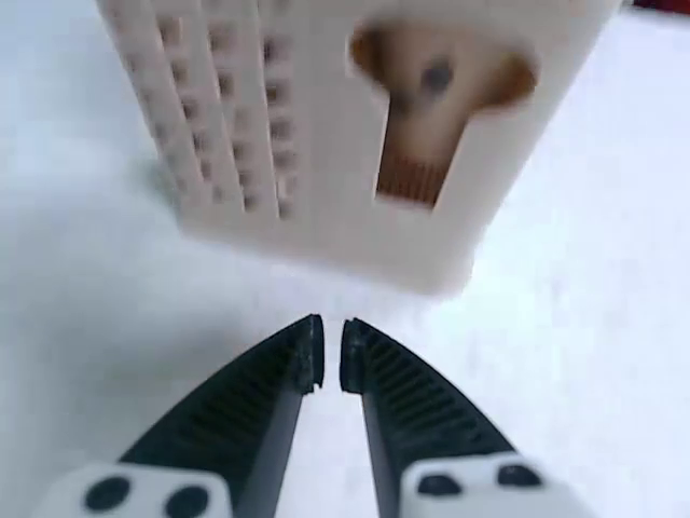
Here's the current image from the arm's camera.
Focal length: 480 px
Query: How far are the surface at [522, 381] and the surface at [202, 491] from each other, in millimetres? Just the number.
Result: 161
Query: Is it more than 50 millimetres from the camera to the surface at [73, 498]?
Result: Yes
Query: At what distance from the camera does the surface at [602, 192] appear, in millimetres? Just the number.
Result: 268
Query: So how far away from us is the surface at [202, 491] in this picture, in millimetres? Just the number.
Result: 73
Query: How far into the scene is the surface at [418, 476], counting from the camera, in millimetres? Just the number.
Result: 77
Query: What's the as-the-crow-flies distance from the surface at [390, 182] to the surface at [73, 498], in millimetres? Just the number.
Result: 125
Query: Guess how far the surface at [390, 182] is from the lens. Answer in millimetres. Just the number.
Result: 166
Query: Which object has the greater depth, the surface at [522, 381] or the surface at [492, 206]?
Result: surface at [522, 381]
